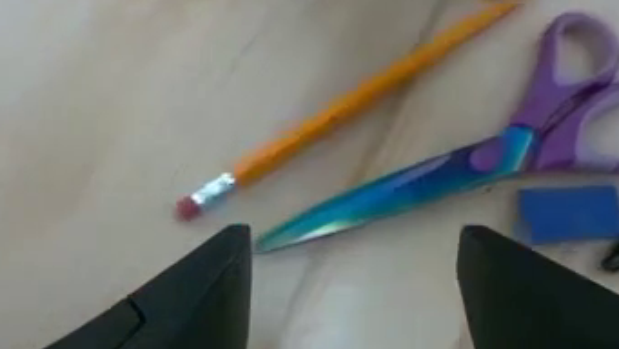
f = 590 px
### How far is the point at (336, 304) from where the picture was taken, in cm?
Approximately 19.8 centimeters

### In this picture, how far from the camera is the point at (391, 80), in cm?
Approximately 22.7 centimeters

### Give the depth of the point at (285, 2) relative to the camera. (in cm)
Approximately 23.1 centimeters

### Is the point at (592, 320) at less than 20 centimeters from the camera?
Yes

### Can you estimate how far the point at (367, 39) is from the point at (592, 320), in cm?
Approximately 18.0 centimeters

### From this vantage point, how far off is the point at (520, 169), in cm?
Approximately 22.6 centimeters

